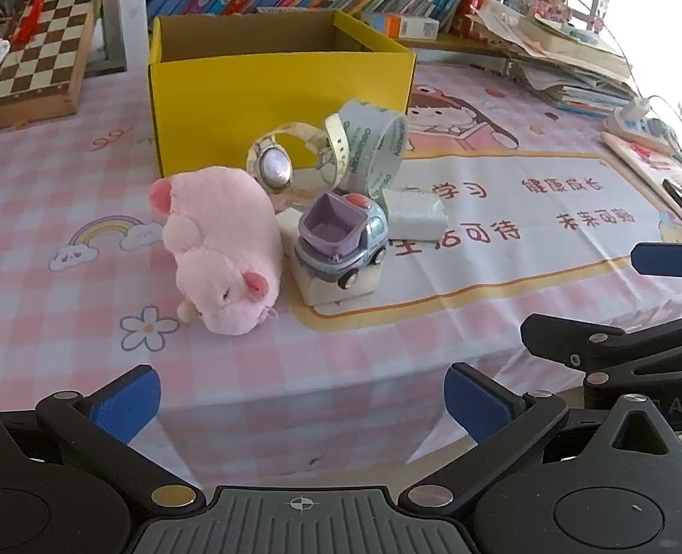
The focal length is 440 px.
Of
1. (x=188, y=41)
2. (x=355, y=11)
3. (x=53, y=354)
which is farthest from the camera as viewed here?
(x=355, y=11)

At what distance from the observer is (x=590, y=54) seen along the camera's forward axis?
1.984 feet

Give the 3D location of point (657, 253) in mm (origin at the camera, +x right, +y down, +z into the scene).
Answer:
(180, -11, 200)

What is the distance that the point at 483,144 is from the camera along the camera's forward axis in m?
0.504

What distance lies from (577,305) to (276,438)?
0.253 metres

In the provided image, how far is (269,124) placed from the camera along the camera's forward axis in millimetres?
365

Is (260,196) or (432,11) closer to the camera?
(260,196)

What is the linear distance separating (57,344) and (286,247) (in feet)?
0.547

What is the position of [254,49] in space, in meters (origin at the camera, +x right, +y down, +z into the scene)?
(-0.106, -0.288, 0.495)

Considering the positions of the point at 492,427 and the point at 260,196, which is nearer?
the point at 492,427

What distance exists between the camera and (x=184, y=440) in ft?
0.802

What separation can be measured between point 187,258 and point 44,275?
5.50 inches

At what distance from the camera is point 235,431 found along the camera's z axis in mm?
251

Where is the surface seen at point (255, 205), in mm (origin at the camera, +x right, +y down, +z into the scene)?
(-51, -43, 257)

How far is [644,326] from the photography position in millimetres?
338

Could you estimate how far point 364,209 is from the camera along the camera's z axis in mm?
260

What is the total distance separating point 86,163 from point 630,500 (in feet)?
1.571

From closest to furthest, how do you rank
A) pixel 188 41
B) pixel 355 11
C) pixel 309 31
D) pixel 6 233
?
pixel 6 233, pixel 188 41, pixel 309 31, pixel 355 11

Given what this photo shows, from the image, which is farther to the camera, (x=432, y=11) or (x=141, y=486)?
(x=432, y=11)

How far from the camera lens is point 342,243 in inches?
9.61

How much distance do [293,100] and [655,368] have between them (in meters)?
0.337

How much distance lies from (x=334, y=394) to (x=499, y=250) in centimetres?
19.5

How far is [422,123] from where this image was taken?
1.712ft
